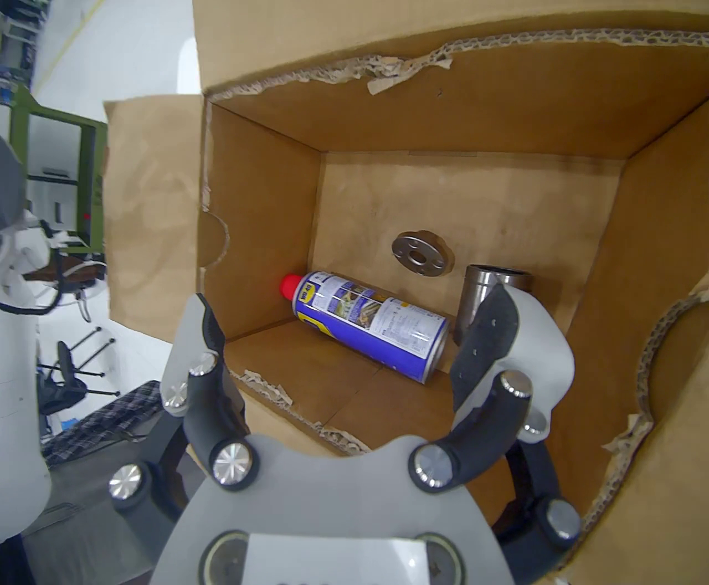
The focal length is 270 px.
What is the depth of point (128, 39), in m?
1.75
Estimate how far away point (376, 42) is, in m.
0.12
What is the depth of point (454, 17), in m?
0.10
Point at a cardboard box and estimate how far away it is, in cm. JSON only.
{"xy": [498, 109], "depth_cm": 14.6}
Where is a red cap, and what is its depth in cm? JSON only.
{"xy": [289, 284], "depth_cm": 32.9}
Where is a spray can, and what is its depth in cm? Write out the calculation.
Location: (370, 326)
Opposite edges: (347, 346), (376, 290)
Size in the image = sqrt((376 - 347)**2 + (346 - 290)**2) = 63 px
Real size ~ 6.4 cm
Depth = focal length * real size / size in the image = 270 * 6.4 / 63 = 27.4 cm
